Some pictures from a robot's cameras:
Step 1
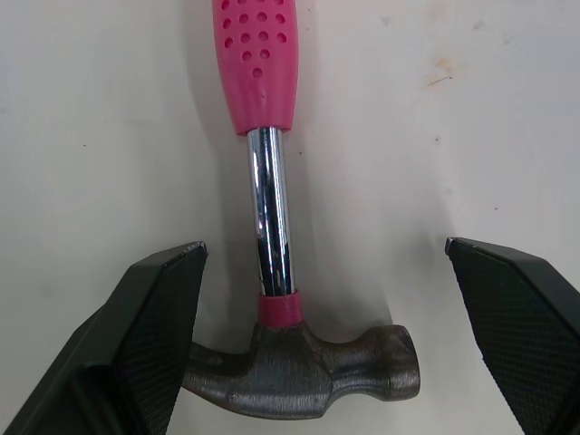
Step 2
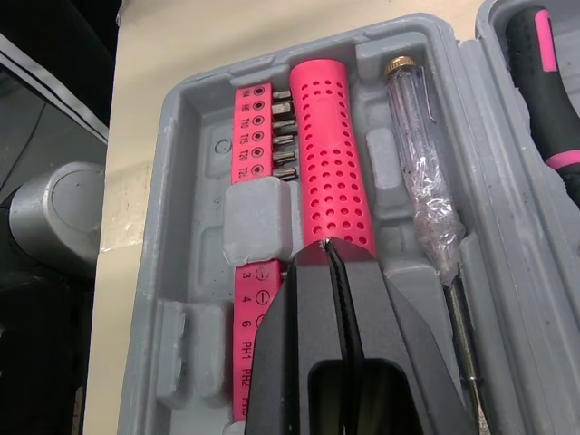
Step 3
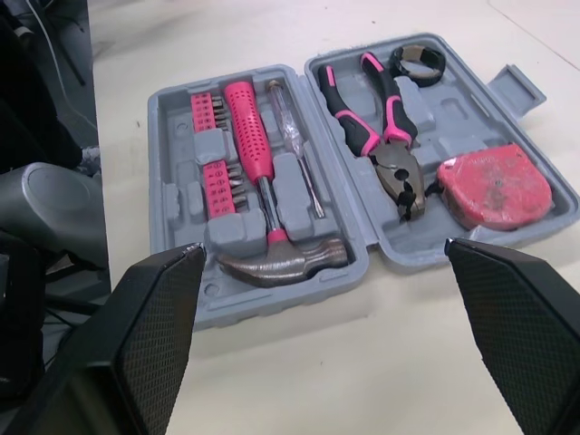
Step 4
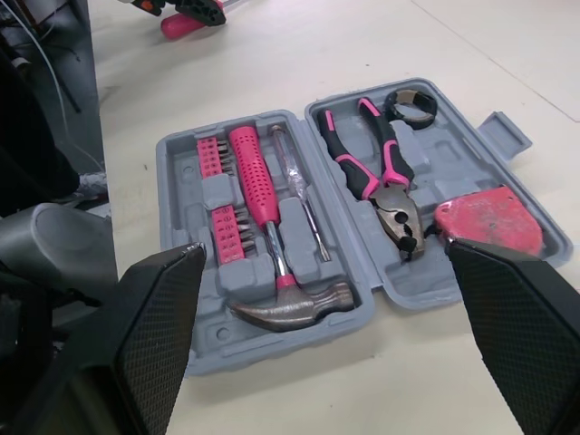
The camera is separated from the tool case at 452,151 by 11.0 inches.
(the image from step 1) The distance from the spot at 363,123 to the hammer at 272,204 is 1.4 inches.
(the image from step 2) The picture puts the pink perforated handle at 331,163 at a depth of 4.8 inches.
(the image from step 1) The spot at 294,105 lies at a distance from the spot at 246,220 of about 1.4 inches.
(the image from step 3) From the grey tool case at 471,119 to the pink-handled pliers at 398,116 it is 2.1 inches.
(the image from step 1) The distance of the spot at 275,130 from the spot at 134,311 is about 2.2 inches.
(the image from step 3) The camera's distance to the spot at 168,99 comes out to 11.5 inches.
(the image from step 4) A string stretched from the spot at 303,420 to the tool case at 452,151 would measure 8.7 inches.
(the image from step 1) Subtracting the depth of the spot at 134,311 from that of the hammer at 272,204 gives 1.1 inches.
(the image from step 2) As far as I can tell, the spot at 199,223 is 5.7 inches from the camera.
